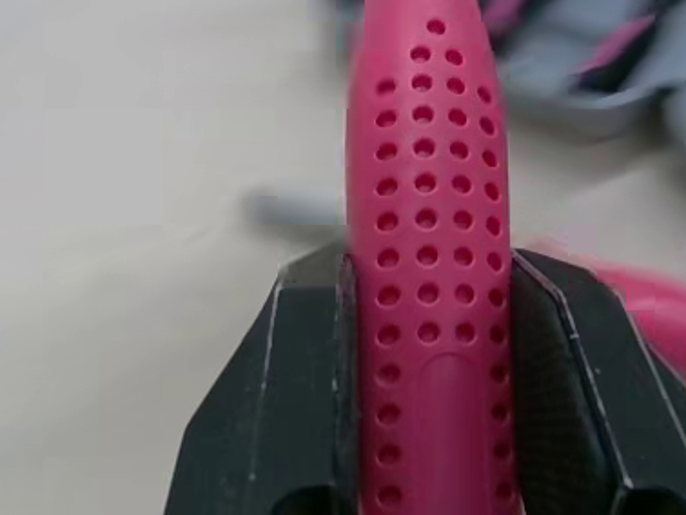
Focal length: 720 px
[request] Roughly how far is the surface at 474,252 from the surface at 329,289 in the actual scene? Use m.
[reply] 0.019
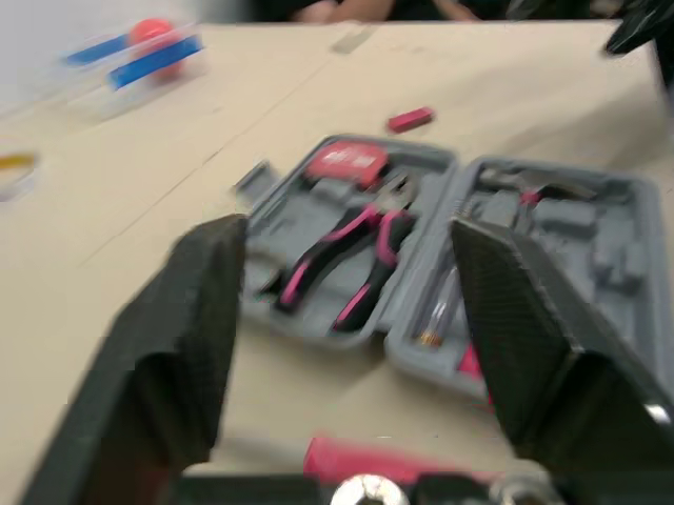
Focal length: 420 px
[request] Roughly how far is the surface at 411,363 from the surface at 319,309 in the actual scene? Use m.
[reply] 0.067
